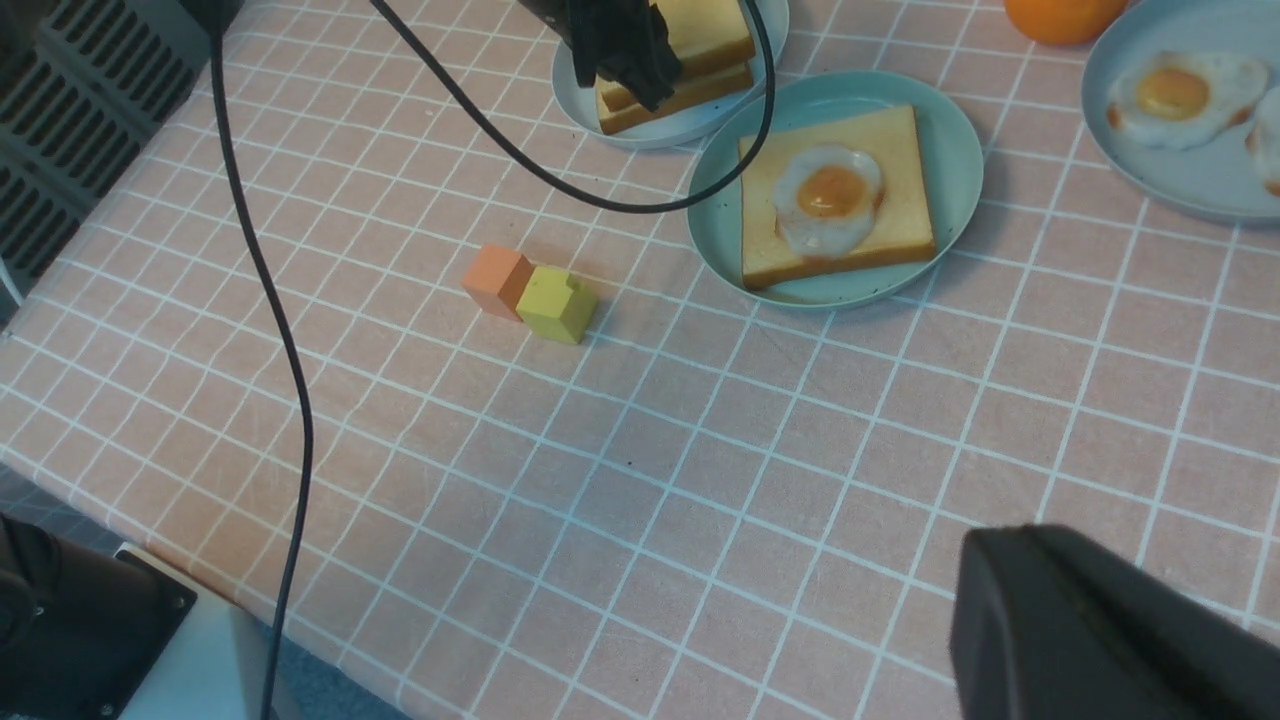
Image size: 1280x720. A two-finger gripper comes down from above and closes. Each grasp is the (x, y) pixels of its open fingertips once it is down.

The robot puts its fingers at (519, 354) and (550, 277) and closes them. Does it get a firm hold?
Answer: No

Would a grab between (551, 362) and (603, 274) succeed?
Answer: Yes

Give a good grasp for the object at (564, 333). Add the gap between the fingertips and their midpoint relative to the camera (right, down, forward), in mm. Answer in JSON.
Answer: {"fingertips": [[533, 357], [610, 282]], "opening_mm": 73, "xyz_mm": [-59, -39, 614]}

